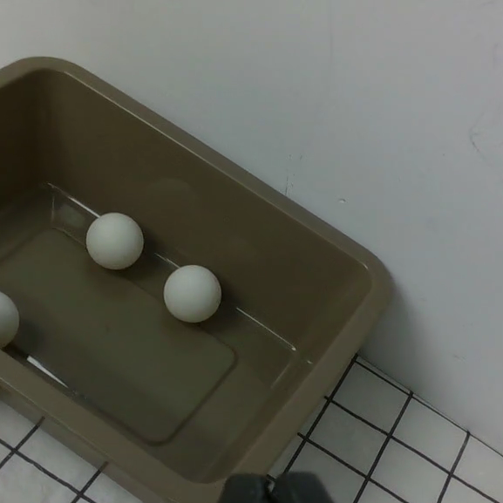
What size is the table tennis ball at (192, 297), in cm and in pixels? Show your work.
True size ≈ 4.0 cm
Edges: (192, 265), (192, 322)
Apparent size = 322 − 265 = 57 px
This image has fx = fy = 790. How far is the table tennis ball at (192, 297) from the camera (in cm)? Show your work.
Distance from the camera = focal length × true size / apparent size = 790 × 4.0 / 57 = 55.4 cm
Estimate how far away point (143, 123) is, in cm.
53.5
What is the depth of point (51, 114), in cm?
56.9
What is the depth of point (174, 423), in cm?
50.8
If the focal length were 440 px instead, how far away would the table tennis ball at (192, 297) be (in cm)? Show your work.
Distance from the camera = focal length × true size / apparent size = 440 × 4.0 / 57 = 30.9 cm
